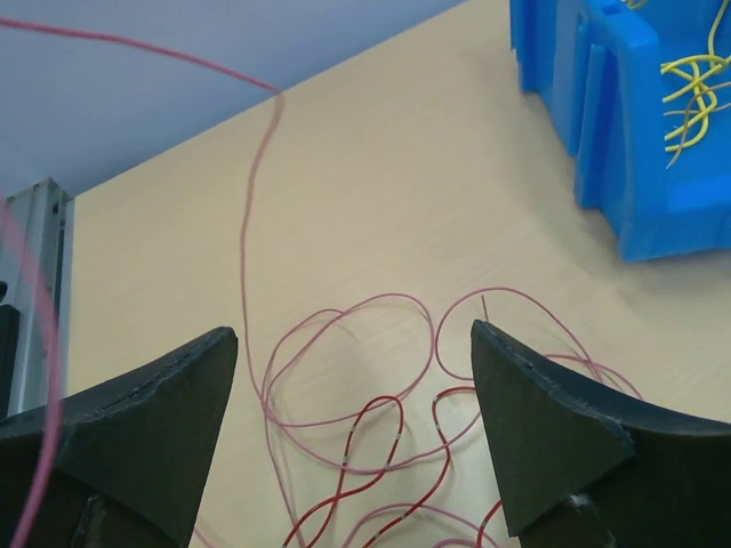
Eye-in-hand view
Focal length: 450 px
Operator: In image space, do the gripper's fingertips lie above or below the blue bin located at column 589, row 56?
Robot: In the picture, the gripper's fingertips are below the blue bin located at column 589, row 56.
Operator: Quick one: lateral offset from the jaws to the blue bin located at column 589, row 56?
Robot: For the blue bin located at column 589, row 56: 10.2 centimetres to the right.
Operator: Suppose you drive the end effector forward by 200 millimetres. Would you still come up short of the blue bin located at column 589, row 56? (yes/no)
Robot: No
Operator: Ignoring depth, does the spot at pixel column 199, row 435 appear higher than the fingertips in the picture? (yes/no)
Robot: No.
